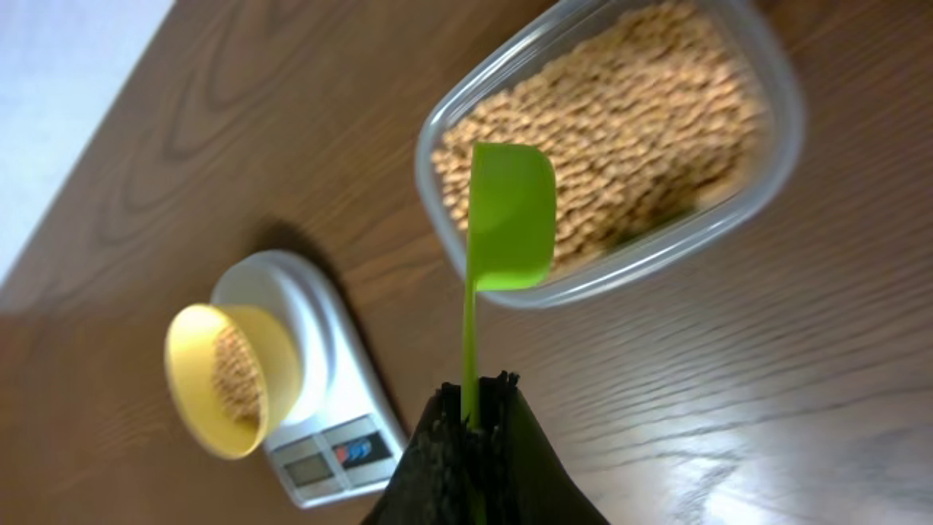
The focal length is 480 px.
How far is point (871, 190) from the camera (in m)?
0.215
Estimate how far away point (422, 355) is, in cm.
35.8
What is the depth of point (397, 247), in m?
0.355
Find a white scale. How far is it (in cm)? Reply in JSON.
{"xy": [336, 446], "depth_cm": 39.1}
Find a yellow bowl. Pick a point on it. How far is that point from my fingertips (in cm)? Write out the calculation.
Where the fingertips would meet: pixel (461, 434), depth ≈ 9.5 cm
Yellow bowl: pixel (228, 436), depth ≈ 37.3 cm
Ahead = object depth − fingertip depth = 37.3 − 9.5 = 27.8 cm
Right of the fingertips ≈ -18.6 cm
Down from the fingertips ≈ 10.5 cm
Straight-line distance = √(ahead² + right² + down²) = √(27.8² + (-18.6)² + 10.5²) = 35.1 cm
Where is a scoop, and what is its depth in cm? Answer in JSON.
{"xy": [513, 197], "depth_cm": 12.7}
